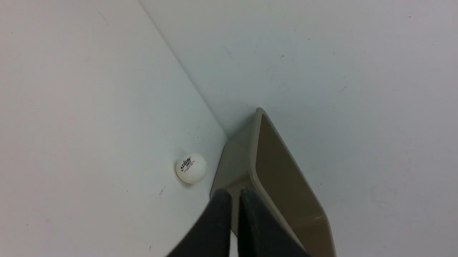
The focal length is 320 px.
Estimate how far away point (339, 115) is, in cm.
58.1
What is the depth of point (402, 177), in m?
0.624
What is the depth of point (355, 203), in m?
0.670
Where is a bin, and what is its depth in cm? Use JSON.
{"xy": [263, 151], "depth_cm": 61.0}
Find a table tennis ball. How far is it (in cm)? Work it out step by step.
Pixel: (191, 164)
Edges: (176, 168), (206, 168)
Size in the image = 206 - 176 = 30 px
Physical size: about 3.8 cm
Distance from the camera = focal length * physical size / size in the image = 320 * 3.8 / 30 = 40.5 cm
